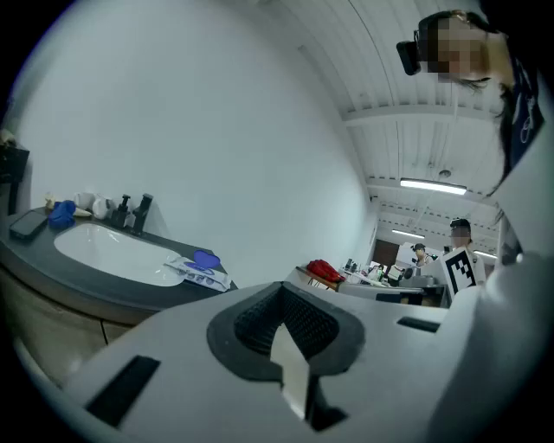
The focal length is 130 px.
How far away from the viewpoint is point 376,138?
166.0 centimetres

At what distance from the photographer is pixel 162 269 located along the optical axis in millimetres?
311

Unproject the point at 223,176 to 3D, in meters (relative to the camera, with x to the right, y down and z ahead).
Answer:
(-0.308, -0.246, 0.683)

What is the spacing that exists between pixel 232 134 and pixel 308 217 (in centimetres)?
100.1

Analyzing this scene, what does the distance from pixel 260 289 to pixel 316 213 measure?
1.390 m

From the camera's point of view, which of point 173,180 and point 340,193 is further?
point 340,193

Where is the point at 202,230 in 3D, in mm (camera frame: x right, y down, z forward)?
(-419, 55, 656)

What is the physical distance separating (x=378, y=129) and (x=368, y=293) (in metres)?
2.491

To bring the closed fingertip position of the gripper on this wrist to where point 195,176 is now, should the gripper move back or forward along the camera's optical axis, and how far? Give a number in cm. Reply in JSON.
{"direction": "forward", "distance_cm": 47.1}

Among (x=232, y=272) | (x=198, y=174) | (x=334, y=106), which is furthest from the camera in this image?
(x=334, y=106)

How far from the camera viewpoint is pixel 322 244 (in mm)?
1667

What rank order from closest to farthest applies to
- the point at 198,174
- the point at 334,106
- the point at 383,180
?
1. the point at 198,174
2. the point at 334,106
3. the point at 383,180

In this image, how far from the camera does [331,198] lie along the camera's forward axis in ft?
5.316

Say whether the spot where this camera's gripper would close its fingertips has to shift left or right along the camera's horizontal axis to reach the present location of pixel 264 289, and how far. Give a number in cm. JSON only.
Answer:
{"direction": "left", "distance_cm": 1.9}

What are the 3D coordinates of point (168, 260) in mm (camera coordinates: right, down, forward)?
(-473, 174, 449)

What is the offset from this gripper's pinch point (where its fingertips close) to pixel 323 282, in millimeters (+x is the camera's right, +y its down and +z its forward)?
(423, 544, 1039)

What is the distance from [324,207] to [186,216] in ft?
4.543

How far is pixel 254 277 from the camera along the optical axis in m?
0.973

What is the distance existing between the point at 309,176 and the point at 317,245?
0.846 meters

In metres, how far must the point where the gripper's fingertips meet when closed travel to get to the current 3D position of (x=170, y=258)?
0.599

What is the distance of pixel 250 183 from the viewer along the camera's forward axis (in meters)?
0.810

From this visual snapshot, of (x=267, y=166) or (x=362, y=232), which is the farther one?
(x=362, y=232)

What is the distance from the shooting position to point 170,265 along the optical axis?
1.096 ft

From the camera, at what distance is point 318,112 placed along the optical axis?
115.0 cm

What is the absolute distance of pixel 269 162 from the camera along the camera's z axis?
2.868ft

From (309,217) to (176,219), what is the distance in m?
1.138

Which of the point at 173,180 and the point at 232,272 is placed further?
the point at 232,272
